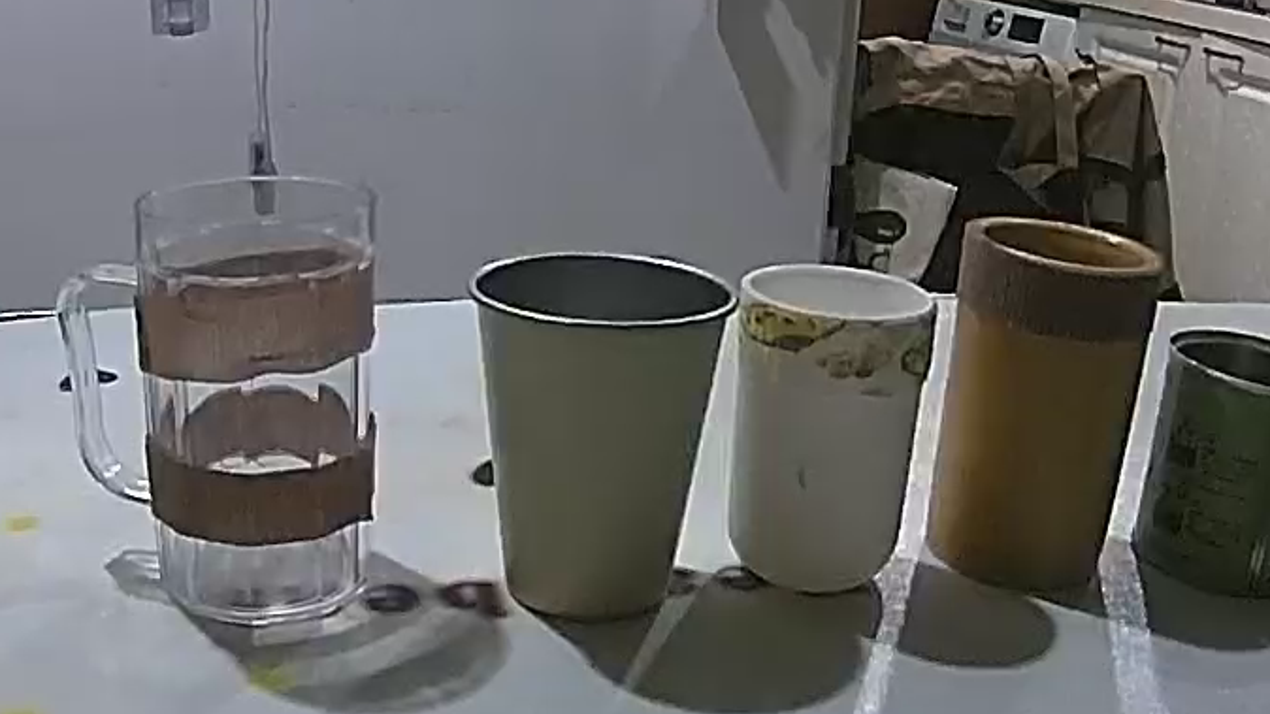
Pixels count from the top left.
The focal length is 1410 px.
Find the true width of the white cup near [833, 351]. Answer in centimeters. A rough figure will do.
6 cm
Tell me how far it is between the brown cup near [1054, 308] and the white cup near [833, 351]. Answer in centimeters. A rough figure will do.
About 8 cm, straight-line.
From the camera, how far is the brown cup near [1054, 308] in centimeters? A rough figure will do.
Around 44 cm.
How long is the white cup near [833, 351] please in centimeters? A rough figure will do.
About 11 cm.
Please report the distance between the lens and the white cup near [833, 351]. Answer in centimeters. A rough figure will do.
Around 42 cm.
